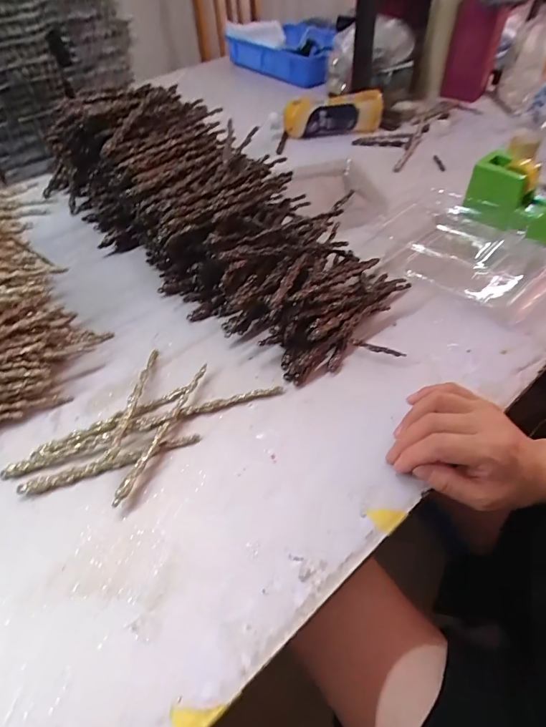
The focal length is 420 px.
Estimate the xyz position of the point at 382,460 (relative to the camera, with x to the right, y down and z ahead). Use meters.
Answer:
(0.097, 0.085, 0.367)

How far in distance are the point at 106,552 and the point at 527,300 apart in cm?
51.4

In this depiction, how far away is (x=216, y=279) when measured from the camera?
0.48 m

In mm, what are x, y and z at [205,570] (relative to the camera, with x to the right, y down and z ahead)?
(-51, 157, 315)

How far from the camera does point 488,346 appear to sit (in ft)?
1.47

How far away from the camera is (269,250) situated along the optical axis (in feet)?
1.48

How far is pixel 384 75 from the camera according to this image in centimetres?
95.0

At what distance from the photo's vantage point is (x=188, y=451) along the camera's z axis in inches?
14.90

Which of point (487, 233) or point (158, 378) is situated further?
point (487, 233)

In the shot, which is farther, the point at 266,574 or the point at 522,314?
the point at 522,314

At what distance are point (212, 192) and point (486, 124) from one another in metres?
0.68

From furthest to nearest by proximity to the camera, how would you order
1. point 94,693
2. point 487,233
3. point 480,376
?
point 487,233, point 480,376, point 94,693

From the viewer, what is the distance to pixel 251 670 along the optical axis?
0.899 feet

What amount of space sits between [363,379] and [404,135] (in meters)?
0.63

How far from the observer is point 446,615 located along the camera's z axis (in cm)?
62.6

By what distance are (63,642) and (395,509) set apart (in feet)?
0.85

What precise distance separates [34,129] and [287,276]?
0.57 m

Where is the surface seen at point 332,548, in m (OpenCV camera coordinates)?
(0.045, 0.142, 0.321)

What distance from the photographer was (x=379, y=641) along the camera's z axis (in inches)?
15.57

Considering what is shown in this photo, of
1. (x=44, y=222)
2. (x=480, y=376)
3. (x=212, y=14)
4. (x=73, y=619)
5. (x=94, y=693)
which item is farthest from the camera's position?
(x=212, y=14)

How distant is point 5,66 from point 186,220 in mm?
456

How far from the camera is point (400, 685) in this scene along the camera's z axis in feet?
1.15
